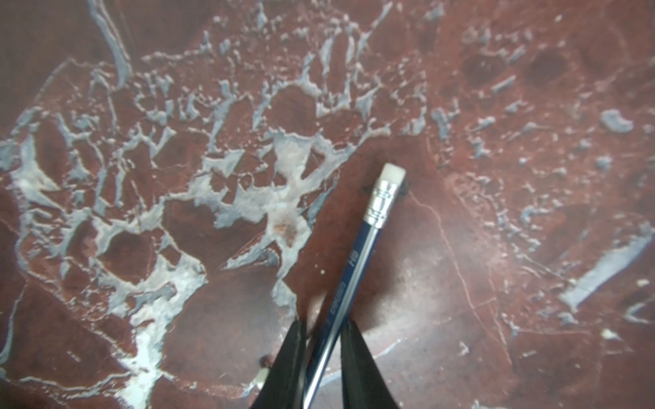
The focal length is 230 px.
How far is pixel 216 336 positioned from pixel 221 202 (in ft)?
0.19

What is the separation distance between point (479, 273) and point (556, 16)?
78 millimetres

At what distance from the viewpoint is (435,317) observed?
9.2cm

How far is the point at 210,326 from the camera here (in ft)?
0.33

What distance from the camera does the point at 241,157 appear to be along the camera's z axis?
0.268ft

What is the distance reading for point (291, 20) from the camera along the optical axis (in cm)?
7.0

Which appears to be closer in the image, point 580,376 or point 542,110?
point 542,110

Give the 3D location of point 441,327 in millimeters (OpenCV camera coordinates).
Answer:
(49, 48, 93)

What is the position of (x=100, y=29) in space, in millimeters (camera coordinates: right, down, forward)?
(-72, -52, 74)

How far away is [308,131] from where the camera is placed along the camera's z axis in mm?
78

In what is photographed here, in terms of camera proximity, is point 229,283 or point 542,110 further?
point 229,283

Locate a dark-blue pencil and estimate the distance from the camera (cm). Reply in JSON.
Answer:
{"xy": [358, 255], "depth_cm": 8.3}

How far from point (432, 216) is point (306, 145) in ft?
0.17

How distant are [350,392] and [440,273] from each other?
0.162 feet

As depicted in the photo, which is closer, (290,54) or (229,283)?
(290,54)

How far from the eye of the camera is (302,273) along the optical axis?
0.300 ft

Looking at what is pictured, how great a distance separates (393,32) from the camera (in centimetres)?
6.9

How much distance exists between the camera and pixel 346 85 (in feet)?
0.24
